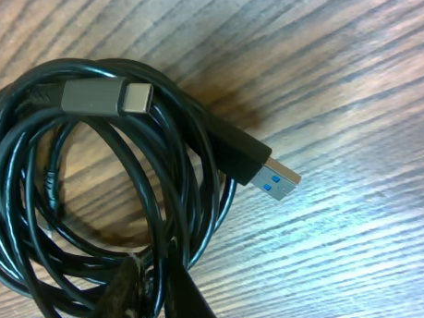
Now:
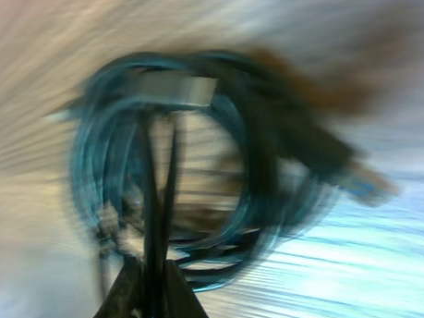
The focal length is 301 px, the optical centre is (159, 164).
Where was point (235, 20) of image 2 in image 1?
[9, 48]
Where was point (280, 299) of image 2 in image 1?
hidden
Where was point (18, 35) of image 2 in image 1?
out of view
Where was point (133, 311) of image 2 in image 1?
on the gripper
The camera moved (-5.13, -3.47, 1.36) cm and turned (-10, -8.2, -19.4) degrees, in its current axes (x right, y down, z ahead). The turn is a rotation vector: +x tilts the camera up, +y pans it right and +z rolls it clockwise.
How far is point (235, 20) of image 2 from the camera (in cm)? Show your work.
In image 1: (9, 48)
Lens distortion: small
With the camera's turn undone = (9, 48) rotated by (10, 8.2, 19.4) degrees = (104, -48)
Parallax in x = 104 − 235 = -131 px
Pixels from centre = 104 − 159 = -55 px
Depth = (focal length × move right − pixels from centre × move ahead) / parallax = (301 × (-5.13) − (-55) × 1.36) / (-131) = (-1544.13 − (-74.8)) / (-131) = -1469.33 / (-131) = 11.2 cm
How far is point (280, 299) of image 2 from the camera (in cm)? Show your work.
In image 1: hidden, so can't triangulate
Depth ≈ 15.0 cm
